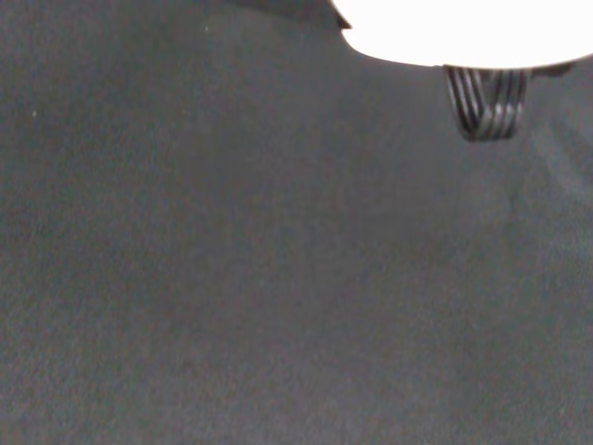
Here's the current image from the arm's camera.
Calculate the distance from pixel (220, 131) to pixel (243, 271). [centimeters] 5.7 centimeters
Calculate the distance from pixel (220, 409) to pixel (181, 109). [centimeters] 11.9 centimeters
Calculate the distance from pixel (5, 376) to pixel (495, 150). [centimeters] 20.9 centimeters
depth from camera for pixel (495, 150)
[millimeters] 229 millimeters
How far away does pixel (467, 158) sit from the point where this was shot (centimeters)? 22.9 centimeters
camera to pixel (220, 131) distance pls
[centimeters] 22.9 centimeters
